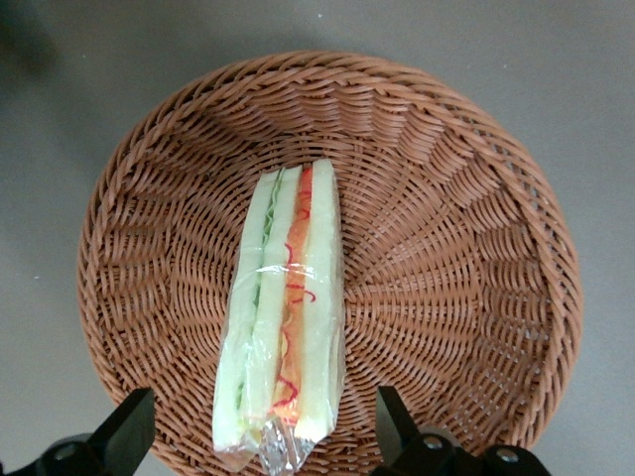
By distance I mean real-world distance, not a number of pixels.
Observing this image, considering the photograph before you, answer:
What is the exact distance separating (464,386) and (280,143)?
0.651ft

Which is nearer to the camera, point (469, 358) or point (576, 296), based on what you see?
point (576, 296)

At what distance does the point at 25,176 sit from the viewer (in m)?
0.29

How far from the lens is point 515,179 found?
0.19 m

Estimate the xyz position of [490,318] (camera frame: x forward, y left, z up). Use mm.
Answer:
(243, -108, -48)

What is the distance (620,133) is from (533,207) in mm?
98

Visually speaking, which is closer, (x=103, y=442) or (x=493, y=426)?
(x=103, y=442)

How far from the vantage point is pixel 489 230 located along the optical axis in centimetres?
22.5

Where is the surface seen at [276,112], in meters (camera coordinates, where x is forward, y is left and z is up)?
(0.221, 0.025, 0.075)

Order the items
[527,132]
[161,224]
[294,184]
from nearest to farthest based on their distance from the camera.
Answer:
[294,184] < [527,132] < [161,224]

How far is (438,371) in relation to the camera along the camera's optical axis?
261 millimetres

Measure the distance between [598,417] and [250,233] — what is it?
0.891 feet

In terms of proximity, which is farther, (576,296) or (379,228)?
(379,228)

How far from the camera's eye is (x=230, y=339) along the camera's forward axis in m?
0.17

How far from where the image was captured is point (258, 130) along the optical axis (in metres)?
0.23

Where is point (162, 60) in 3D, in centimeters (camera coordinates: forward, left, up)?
(25.7, 10.6, 12.2)

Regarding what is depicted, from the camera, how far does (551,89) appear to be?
0.23 metres

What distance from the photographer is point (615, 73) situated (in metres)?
0.22

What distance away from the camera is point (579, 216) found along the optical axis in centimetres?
24.2

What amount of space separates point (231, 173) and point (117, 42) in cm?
12.0

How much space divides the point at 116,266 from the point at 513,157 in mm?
242

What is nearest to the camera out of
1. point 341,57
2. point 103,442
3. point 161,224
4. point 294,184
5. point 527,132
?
point 103,442

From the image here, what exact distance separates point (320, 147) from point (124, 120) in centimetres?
14.4
